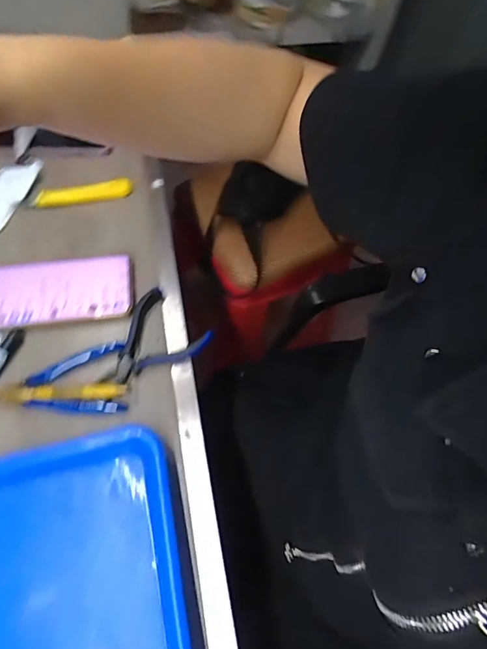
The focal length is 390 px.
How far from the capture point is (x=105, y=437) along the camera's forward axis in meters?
0.326

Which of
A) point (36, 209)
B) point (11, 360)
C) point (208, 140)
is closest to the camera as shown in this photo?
point (208, 140)

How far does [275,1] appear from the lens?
105.4 cm

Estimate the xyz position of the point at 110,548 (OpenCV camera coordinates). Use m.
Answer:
(-0.107, 0.176, 0.319)

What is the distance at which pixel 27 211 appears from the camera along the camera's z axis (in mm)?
436

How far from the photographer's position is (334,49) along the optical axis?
1.193 m

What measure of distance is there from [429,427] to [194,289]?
583mm

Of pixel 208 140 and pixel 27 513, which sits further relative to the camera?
pixel 27 513

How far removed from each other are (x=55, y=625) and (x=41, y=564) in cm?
4.1

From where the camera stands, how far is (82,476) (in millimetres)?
331

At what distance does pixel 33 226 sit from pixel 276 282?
16.04 inches

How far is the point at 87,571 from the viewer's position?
315 millimetres

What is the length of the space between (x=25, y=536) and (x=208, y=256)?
0.515 m

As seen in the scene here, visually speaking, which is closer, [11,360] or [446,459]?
[446,459]

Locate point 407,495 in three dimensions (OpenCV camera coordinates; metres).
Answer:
(0.078, 0.081, 0.198)

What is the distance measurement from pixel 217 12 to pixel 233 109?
3.463 ft

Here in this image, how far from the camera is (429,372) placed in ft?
0.644

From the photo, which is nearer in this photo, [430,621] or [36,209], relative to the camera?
[430,621]

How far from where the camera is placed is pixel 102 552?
318 mm

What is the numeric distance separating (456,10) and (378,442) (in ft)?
4.276

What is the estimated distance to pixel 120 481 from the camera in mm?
329

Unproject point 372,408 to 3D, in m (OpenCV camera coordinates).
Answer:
(0.068, 0.043, 0.214)

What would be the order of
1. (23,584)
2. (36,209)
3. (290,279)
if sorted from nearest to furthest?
(23,584)
(36,209)
(290,279)
